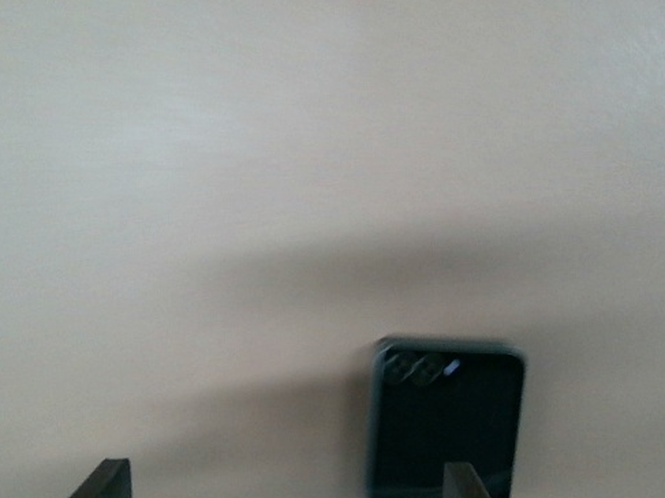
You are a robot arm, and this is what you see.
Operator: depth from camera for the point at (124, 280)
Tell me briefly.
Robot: Around 24.5 cm.
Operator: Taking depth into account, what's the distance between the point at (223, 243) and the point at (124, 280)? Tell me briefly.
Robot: Around 4.9 cm, point to point.
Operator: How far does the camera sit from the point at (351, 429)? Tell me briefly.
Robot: Close to 26.2 cm.
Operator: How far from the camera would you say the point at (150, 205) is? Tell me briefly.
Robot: I'd estimate 24.2 cm.
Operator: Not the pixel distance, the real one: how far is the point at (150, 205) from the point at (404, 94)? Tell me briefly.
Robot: 12.7 cm
